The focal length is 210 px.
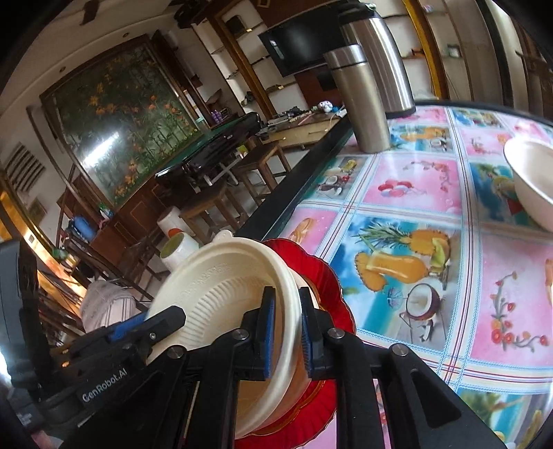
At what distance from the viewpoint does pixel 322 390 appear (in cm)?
9.8

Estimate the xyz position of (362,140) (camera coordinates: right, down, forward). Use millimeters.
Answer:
(135, -165, 315)

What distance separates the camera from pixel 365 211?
23.4cm

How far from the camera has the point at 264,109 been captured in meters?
2.59

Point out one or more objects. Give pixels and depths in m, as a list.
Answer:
- cream plate (221, 290): 0.166 m
- flowered tablecloth (415, 259): 0.165 m
- red plate (334, 290): 0.136 m

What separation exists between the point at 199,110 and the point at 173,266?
108.57 inches

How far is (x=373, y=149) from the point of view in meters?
0.31

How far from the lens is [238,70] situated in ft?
7.25

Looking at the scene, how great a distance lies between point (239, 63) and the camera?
207.7cm

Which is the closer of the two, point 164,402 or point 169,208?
point 164,402

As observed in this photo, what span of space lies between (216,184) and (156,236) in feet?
4.99

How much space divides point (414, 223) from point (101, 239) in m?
2.70

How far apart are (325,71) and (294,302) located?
262.6 cm

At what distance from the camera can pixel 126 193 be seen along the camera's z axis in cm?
214.5

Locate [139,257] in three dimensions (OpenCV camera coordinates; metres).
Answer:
(-1.080, 0.151, 1.347)

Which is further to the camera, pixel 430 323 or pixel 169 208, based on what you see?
pixel 169 208

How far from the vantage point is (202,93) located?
2.75m

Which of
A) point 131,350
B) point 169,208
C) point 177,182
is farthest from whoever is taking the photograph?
point 169,208
